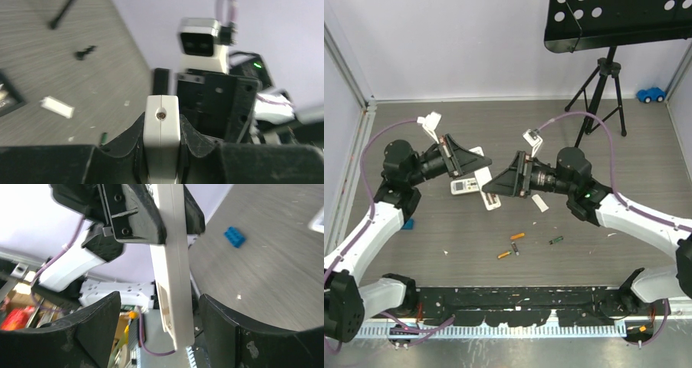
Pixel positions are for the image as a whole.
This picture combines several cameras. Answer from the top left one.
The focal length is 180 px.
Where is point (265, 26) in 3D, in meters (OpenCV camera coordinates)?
(0.398, -0.252, 0.681)

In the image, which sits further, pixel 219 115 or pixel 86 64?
pixel 86 64

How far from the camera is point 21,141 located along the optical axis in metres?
0.30

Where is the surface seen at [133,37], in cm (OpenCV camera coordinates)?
(-12.6, -24.2, 79.9)

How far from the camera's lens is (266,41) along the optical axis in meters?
0.70

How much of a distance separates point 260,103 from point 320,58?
520 millimetres

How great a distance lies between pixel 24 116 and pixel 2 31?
166 mm

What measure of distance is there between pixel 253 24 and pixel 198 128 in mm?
631

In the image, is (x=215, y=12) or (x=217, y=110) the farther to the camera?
(x=215, y=12)

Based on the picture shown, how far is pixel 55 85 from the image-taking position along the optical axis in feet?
1.28

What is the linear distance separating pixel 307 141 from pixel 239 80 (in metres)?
1.00

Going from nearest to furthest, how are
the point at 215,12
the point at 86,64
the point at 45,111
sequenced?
the point at 45,111
the point at 86,64
the point at 215,12

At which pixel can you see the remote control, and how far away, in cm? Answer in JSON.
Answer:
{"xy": [161, 131], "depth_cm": 9.5}

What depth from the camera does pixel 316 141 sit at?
0.88m

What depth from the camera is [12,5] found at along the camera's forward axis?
0.37 meters

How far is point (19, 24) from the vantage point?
37.0 cm

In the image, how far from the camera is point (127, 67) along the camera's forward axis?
0.67m

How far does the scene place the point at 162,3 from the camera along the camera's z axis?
730 millimetres
